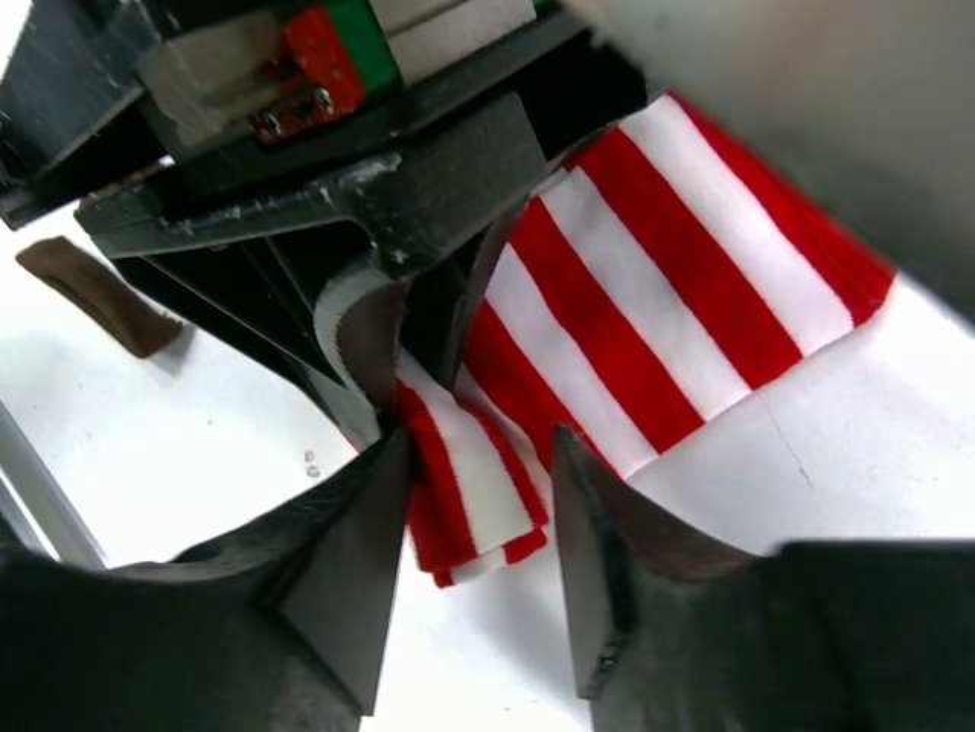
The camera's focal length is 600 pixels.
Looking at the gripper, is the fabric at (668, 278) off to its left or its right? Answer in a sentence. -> Horizontally, the fabric at (668, 278) is offset from the gripper to the right.
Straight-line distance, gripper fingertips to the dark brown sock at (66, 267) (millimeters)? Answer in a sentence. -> The gap from the gripper tips to the dark brown sock at (66, 267) is around 164 millimeters.
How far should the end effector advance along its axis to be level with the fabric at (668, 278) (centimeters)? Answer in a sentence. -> Ignoring sideways offset, the fabric at (668, 278) is ahead of the fingertips along the gripper's axis by 4.1 centimeters.
